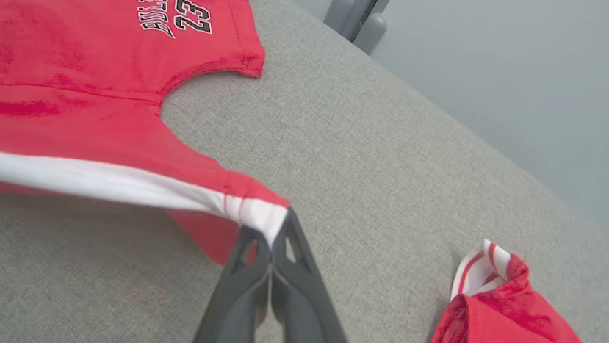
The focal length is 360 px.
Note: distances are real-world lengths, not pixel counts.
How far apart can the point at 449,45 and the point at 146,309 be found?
62.1cm

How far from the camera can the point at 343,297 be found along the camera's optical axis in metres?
0.23

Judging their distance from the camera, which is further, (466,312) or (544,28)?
(544,28)

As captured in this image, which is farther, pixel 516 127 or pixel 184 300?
pixel 516 127

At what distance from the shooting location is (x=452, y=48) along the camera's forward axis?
2.089 feet

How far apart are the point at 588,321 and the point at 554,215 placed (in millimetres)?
95

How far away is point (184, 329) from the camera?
0.19 m

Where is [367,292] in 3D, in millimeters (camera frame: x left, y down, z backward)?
(-40, 79, -240)

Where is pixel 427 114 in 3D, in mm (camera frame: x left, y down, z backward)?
(-117, -55, -365)

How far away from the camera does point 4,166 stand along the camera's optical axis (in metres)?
0.12

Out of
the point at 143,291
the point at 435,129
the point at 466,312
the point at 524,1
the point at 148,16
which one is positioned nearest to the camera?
the point at 143,291

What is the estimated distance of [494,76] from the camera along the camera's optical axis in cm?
62.8

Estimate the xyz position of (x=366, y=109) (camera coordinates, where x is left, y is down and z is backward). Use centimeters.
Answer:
(-5.4, -5.5, -33.4)

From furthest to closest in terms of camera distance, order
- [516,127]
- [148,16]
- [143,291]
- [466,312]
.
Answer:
[516,127] → [148,16] → [466,312] → [143,291]

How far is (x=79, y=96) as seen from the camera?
8.83 inches

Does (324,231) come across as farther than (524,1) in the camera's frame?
No

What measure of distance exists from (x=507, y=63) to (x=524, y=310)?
478 millimetres

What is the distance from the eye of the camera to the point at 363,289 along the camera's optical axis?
240mm

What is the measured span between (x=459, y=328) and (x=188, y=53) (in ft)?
0.88

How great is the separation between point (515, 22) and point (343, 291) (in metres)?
0.52

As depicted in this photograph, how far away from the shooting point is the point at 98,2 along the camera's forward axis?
26.9 cm

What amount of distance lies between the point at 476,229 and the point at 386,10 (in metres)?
0.48

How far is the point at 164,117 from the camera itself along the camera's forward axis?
0.814 feet
